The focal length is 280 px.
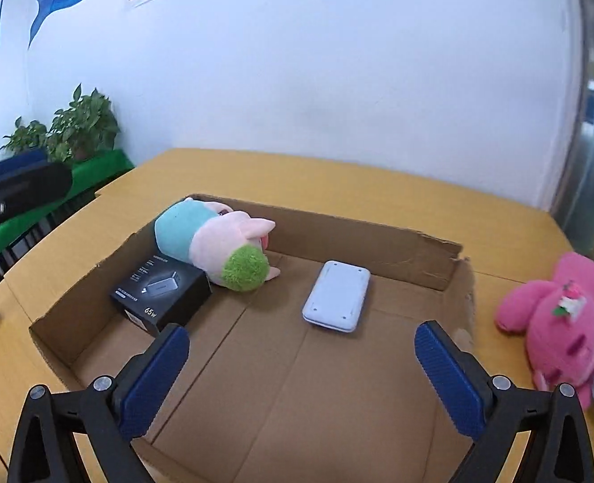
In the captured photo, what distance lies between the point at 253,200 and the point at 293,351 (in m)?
0.376

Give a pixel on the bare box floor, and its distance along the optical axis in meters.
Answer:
(300, 403), 0.242 meters

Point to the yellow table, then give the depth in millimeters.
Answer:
[390, 184], 666 millimeters

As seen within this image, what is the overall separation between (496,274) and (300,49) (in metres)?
0.722

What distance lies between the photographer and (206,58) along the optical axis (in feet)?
2.318

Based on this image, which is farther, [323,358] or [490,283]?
[490,283]

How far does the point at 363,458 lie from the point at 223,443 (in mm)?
133

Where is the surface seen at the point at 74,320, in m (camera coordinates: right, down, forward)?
(-0.284, 0.100, 0.251)

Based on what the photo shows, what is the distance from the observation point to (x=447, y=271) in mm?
342

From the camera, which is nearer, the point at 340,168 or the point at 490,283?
the point at 490,283

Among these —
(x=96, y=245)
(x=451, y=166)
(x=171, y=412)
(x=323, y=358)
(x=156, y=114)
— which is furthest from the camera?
(x=156, y=114)

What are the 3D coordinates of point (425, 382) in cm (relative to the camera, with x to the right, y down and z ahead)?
(14.2, 15.6, 24.9)

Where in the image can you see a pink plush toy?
(559, 322)

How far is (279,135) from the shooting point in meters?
0.801

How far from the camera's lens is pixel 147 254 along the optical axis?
36.5 centimetres

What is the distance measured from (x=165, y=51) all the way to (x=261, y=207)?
817 millimetres

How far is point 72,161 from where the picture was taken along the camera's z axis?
0.927m

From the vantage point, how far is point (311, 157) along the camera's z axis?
2.642ft

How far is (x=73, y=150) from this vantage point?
2.817 feet

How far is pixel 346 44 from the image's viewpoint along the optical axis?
22.70 inches
